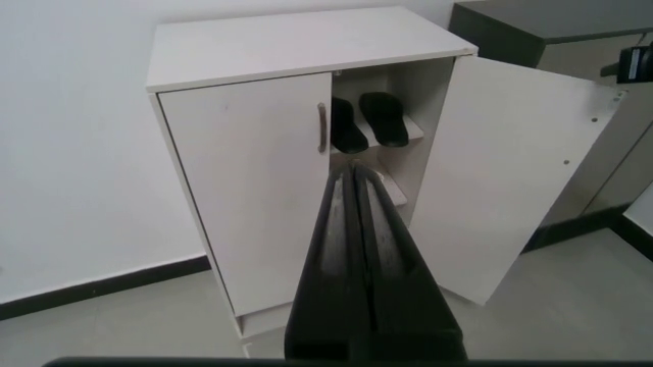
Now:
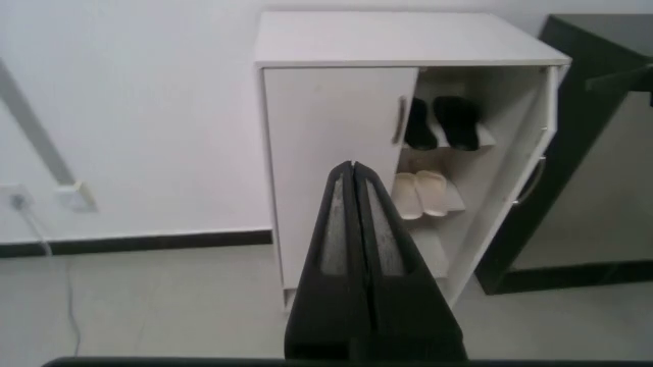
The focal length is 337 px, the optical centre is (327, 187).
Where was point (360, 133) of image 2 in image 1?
[283, 146]
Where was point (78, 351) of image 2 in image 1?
out of view
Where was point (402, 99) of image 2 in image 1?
[321, 106]
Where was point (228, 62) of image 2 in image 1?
[129, 84]
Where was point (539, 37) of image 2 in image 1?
[448, 27]
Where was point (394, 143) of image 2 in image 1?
[321, 151]
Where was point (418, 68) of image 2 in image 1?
[332, 73]
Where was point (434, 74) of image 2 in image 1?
[353, 72]
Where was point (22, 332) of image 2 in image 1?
out of view
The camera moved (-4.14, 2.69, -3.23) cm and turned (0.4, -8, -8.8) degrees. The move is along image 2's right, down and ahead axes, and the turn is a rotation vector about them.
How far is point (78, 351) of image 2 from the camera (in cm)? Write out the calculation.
Match in image 1: out of view, so can't triangulate
Depth ≈ 88.0 cm
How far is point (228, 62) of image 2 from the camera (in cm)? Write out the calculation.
Match in image 1: (129, 84)
Lens distortion: small
With the camera's turn undone = (129, 84) rotated by (-0.4, 8, 8.8) degrees = (204, 69)
Disparity in x = 204 - 228 = -24 px
Pixels from centre = 204 - 327 = -123 px
Depth = (focal length · move right - pixels from centre · move ahead) / disparity = (337 · (-4.14) - (-123) · (-3.23)) / (-24) = (-1395.18 - 397.29) / (-24) = -1792.47 / (-24) = 74.7 cm
